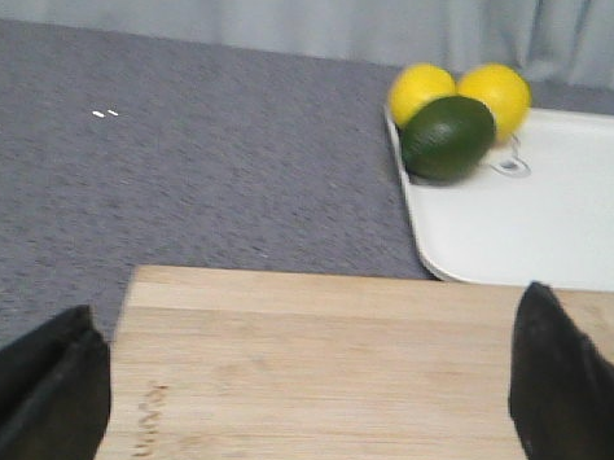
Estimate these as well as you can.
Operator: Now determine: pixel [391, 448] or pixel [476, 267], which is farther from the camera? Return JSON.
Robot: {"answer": "pixel [476, 267]"}
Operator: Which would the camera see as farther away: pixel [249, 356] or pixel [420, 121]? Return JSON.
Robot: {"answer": "pixel [420, 121]"}
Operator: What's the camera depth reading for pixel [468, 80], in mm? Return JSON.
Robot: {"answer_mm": 562}
